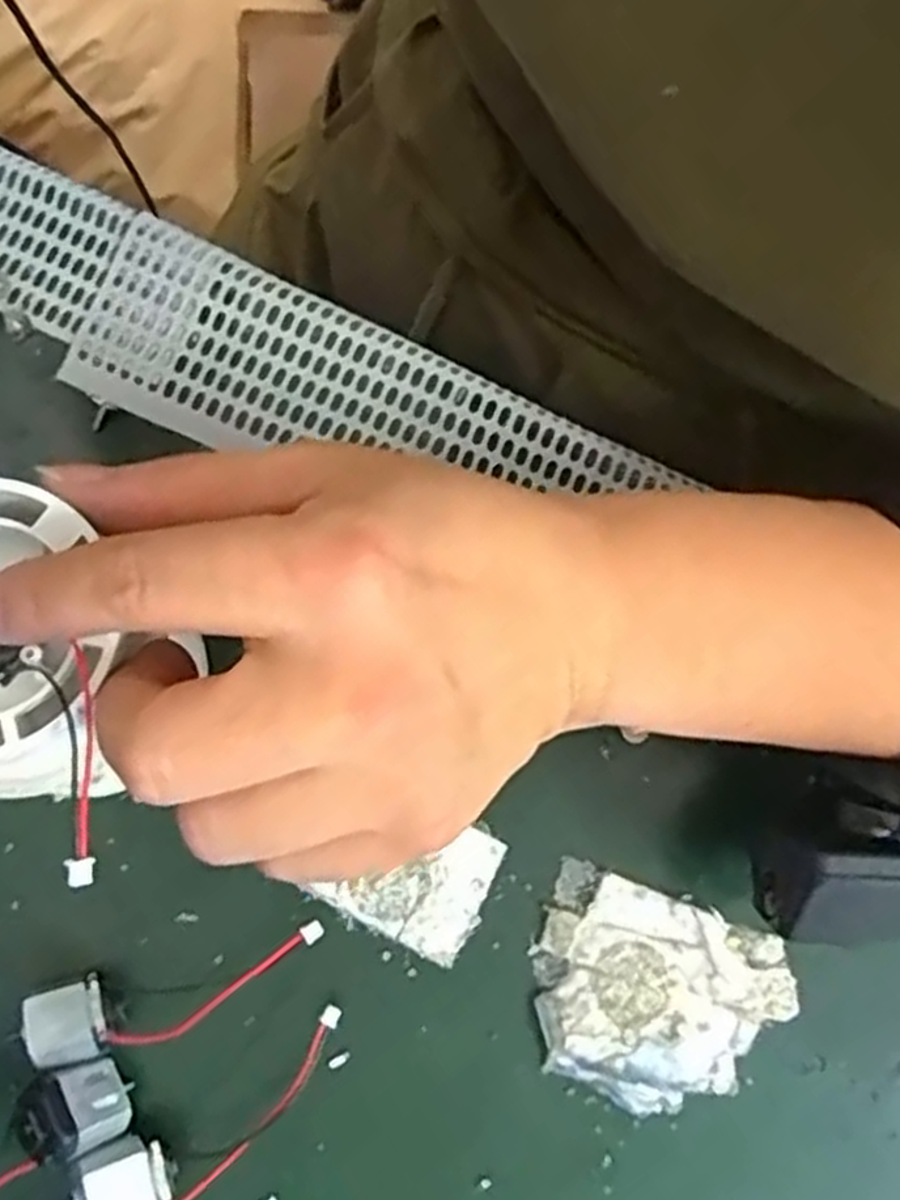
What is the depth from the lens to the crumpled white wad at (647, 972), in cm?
25.7
